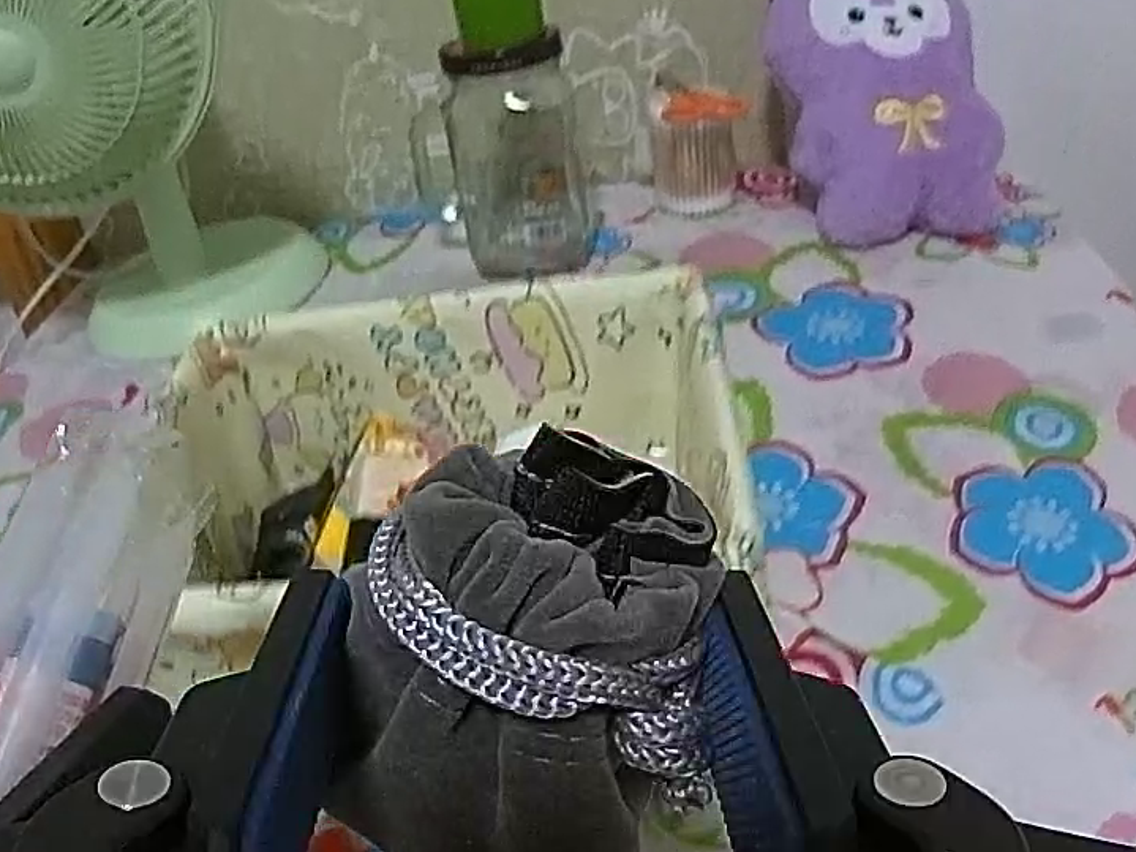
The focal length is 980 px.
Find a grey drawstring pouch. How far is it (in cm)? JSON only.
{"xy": [522, 669], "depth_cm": 9.4}
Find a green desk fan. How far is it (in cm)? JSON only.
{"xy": [38, 7], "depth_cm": 42.7}
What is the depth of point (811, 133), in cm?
56.3
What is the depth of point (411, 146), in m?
0.702
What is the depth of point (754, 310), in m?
0.512
